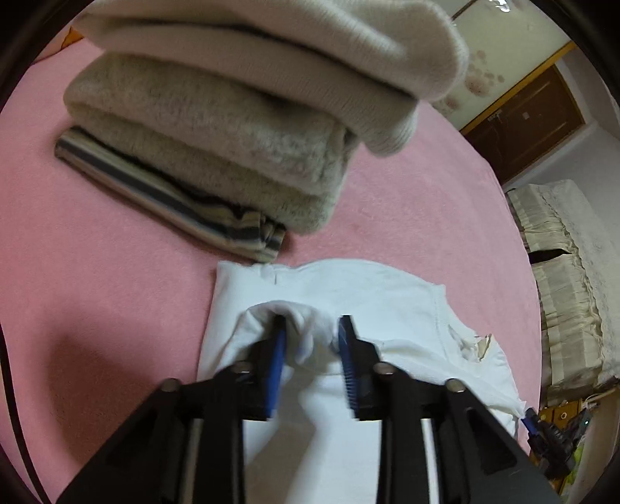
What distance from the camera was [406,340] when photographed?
16.7 centimetres

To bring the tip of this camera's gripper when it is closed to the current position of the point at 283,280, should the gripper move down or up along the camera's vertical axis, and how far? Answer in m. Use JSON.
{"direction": "up", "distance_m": 0.025}

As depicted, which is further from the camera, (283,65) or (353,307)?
(353,307)

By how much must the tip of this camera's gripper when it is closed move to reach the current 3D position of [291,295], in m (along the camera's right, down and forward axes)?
(-0.010, -0.016, 0.007)

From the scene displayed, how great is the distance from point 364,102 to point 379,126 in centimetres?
1.2

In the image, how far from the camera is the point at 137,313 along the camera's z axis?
104 millimetres

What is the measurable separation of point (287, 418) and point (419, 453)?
0.08m

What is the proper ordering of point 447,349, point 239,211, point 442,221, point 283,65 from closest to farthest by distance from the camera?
point 283,65 < point 239,211 < point 447,349 < point 442,221

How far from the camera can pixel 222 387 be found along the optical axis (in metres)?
0.07

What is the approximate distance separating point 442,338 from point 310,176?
7.49 inches

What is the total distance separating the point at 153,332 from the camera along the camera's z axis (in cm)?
10.5

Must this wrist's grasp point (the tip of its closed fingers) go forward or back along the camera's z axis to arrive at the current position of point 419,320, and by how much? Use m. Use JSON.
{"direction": "forward", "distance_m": 0.054}

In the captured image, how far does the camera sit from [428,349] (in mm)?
176

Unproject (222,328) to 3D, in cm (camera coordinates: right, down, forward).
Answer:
(-4.5, 3.4, 11.5)

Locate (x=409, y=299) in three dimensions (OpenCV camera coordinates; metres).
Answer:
(0.084, 0.030, 0.187)

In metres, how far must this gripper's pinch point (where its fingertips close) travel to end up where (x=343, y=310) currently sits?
0.03

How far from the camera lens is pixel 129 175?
0.11m

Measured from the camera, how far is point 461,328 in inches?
8.52

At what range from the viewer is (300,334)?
11.4cm

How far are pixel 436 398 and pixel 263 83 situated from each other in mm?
137

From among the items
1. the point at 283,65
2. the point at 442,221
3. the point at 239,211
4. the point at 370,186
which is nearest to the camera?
the point at 283,65

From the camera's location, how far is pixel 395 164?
12.26 inches

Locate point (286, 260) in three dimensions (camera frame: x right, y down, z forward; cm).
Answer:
(-1.5, -0.2, 16.5)

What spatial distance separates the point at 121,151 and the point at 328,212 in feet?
0.48

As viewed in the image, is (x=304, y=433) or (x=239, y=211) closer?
(x=304, y=433)

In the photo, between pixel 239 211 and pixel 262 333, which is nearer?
pixel 262 333

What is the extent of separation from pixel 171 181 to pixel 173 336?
3.69 inches
